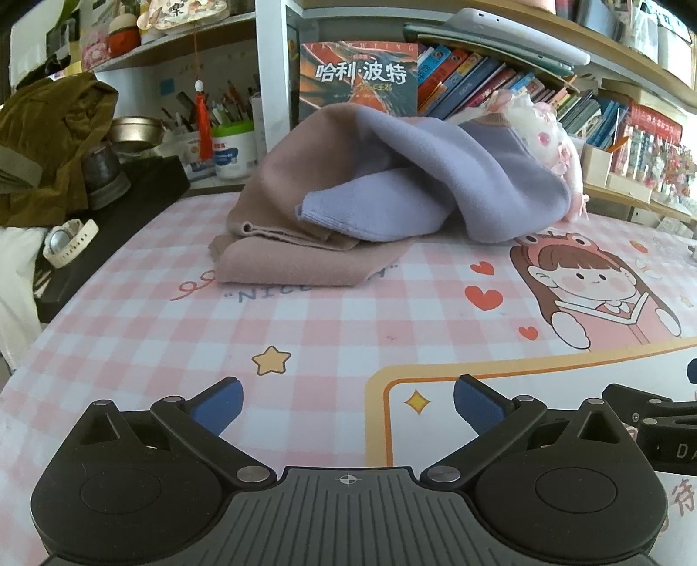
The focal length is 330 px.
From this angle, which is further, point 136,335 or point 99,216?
point 99,216

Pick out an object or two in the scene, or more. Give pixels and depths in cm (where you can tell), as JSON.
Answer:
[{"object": "wristwatch", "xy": [70, 242]}, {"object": "tabletop", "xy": [131, 340], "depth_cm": 21.7}, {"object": "plush rabbit", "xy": [545, 139], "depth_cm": 32.8}, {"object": "crumpled sweater", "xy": [392, 192], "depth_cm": 29.7}, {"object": "ribbed cuff", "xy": [331, 213], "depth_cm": 27.9}]

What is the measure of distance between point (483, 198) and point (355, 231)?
127 mm

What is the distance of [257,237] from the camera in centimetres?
27.7

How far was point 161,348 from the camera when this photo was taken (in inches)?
8.37

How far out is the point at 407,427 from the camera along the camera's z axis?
0.546ft

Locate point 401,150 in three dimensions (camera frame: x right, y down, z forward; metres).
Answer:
(0.050, -0.142, 0.285)

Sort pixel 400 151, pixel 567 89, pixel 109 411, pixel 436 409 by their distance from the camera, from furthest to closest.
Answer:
pixel 567 89, pixel 400 151, pixel 436 409, pixel 109 411

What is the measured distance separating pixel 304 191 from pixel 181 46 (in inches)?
19.77

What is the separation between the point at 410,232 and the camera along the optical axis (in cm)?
31.6

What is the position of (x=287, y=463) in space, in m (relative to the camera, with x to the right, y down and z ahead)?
(-0.032, 0.084, 0.150)

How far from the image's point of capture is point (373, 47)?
33.8 cm

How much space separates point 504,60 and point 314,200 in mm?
427

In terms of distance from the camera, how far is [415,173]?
308 millimetres

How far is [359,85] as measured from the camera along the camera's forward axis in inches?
14.25

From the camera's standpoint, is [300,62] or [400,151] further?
[300,62]

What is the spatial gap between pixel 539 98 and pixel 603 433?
1.935ft

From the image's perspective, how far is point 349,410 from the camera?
0.177m
